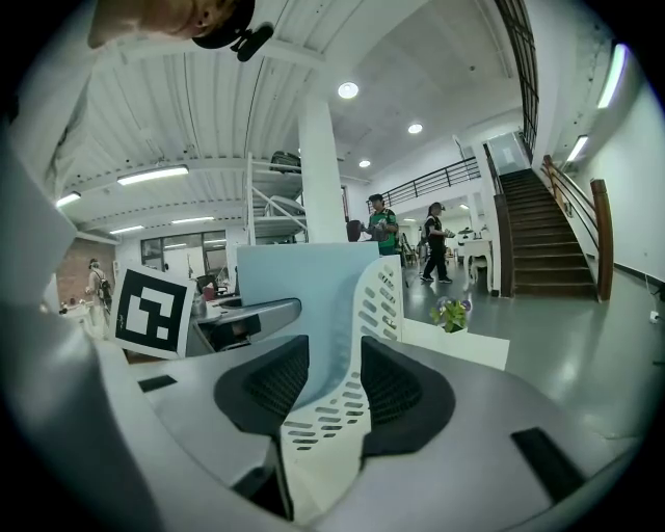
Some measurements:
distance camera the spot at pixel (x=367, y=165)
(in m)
6.766 meters
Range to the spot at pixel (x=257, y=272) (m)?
0.168 meters
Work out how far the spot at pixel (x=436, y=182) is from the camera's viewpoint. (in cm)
503.6 centimeters
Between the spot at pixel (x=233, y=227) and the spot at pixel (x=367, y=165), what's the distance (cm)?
637.0 centimeters
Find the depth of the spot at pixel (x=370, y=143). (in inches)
216.3 inches
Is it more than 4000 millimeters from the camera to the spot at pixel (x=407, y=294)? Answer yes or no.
No
